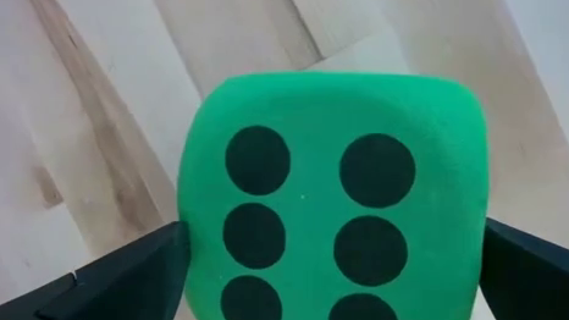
1. What's the distance to the surface at (231,97) from the camera position? (in centimeters)
9.6 cm
2. Would you say the surface at (202,167) sits under 4.2 cm away from the camera?
nope
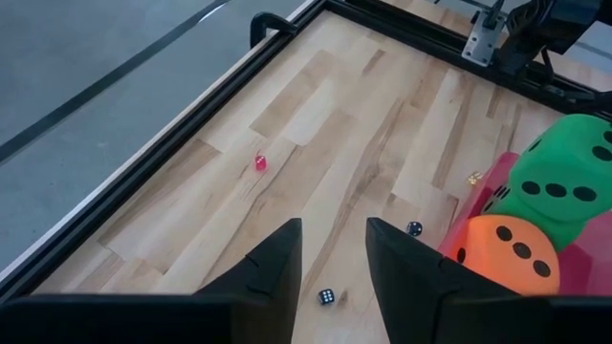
3. What's the distance to the surface at (500,117) from the camera position? (in centimeters)
51.8 cm
4. Would you say the surface at (240,182) sits under 20 cm away from the camera?
nope
